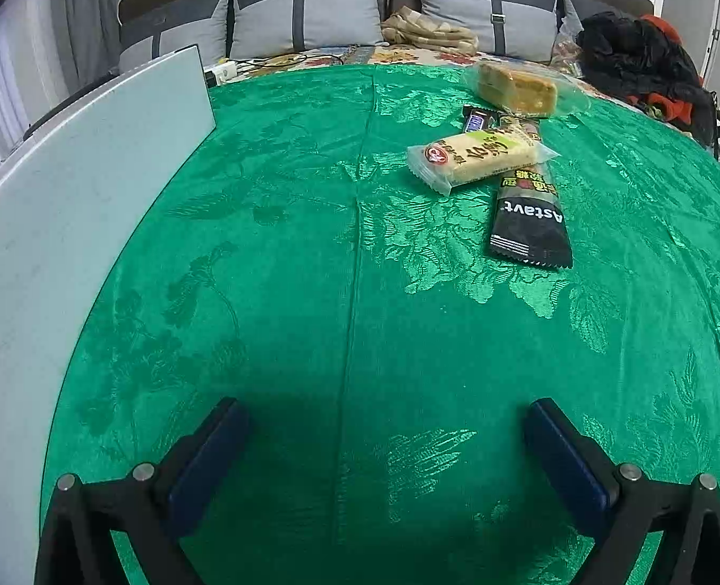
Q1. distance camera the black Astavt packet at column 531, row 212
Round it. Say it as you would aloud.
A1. Sixteen centimetres.

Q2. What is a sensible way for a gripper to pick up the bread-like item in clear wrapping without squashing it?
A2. Grip it gently by the sides

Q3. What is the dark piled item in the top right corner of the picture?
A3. It is a crumpled heap of black fabric with orange-red parts, like a jacket.

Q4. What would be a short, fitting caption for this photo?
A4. Wrapped snacks on a green cloth

